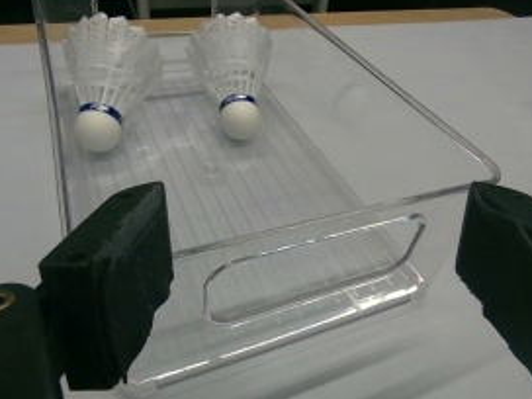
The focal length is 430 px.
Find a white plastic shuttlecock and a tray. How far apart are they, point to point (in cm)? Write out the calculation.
White plastic shuttlecock: pixel (114, 57), depth ≈ 25.8 cm
Tray: pixel (263, 274), depth ≈ 21.1 cm
Gap in the image plane ≈ 15.8 cm
Depth gap = 25.8 - 21.1 = 4.7 cm
Distance = √(gap in the image plane² + depth gap²) = √(15.8² + 4.7²) = 16.5 cm
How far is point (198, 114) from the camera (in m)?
0.312
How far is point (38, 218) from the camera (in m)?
0.219
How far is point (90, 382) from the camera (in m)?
0.076
